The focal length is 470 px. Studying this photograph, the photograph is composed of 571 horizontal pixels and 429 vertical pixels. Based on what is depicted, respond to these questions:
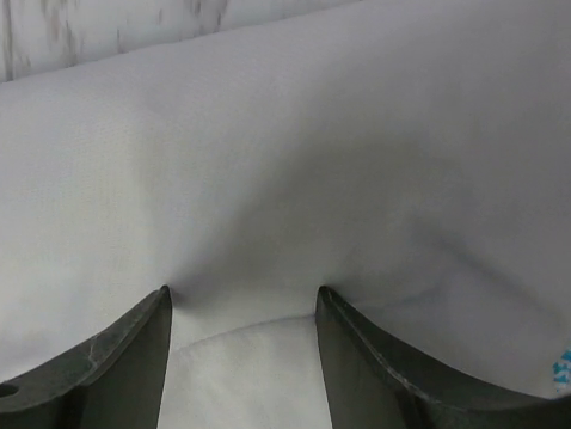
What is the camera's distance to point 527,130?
12.8 centimetres

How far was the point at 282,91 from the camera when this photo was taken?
13.6cm

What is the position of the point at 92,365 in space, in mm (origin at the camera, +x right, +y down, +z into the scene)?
(-36, 28, 84)

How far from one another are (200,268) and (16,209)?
0.256 ft

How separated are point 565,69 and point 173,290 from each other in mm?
132

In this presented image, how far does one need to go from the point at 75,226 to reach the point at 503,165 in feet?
0.465

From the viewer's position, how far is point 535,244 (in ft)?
0.445

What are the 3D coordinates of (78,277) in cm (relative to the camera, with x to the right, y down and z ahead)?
(-7.9, 2.4, 17.2)

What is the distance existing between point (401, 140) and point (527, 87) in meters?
0.032

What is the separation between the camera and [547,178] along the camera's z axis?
130 mm

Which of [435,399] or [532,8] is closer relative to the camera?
[435,399]

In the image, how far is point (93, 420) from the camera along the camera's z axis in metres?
0.072

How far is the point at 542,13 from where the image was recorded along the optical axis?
118 millimetres

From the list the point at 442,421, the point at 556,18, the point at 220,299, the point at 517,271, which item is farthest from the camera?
the point at 220,299

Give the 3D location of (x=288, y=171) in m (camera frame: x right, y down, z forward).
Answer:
(0.001, -0.013, 0.143)

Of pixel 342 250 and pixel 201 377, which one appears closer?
pixel 342 250

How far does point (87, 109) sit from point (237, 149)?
0.053 meters

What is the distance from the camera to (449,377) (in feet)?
0.268

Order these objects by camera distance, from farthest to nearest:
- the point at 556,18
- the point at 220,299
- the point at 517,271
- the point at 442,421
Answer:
the point at 220,299
the point at 517,271
the point at 556,18
the point at 442,421

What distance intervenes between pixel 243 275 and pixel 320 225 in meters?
0.032

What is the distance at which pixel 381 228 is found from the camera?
0.470 feet

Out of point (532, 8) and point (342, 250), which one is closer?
point (532, 8)

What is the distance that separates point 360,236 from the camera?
0.477 feet
